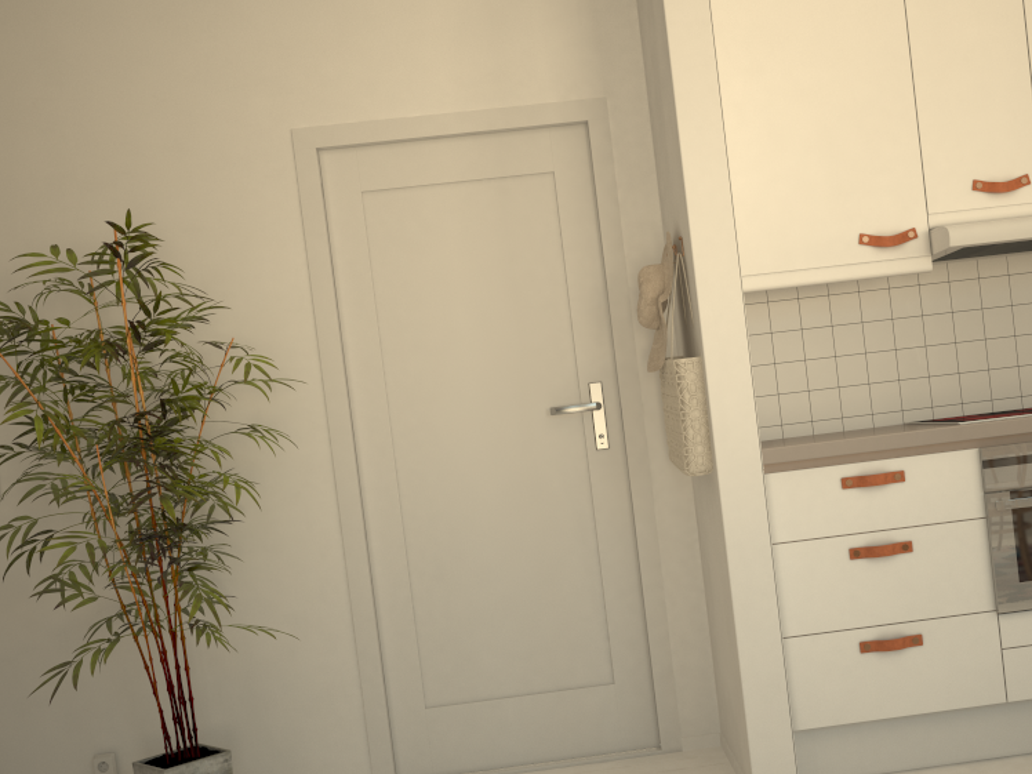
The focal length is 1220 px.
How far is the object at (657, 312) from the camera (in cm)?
347.3
